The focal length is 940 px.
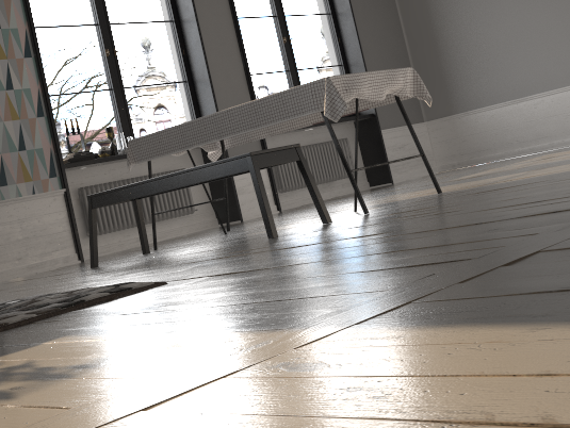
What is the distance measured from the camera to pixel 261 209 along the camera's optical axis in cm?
485

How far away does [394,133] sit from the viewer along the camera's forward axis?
34.5ft

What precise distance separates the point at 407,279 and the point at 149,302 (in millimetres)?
1009

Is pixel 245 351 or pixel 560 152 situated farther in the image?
pixel 560 152

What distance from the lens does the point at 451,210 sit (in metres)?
4.05

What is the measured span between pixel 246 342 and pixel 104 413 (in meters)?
0.42

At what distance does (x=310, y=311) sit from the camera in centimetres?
193

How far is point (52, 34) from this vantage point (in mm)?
43997

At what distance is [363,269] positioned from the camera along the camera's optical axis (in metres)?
2.48

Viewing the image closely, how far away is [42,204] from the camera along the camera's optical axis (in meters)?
7.21

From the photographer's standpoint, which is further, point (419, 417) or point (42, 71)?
point (42, 71)

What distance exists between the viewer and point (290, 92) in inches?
212

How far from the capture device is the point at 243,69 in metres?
8.99

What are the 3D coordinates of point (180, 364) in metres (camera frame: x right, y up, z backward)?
(-0.18, -0.25, -1.62)

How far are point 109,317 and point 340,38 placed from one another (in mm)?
8151

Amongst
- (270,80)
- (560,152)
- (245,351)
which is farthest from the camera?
(270,80)

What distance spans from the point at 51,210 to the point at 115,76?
1505 mm

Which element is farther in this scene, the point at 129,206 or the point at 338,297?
the point at 129,206

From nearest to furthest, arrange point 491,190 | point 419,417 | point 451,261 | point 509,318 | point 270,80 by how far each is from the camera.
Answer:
point 419,417
point 509,318
point 451,261
point 491,190
point 270,80

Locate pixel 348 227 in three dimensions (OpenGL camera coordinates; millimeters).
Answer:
(292, -58, -4416)

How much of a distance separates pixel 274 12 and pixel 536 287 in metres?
8.44

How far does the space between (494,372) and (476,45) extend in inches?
379

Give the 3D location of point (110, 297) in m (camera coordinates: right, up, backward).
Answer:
(-0.60, -0.29, -3.24)
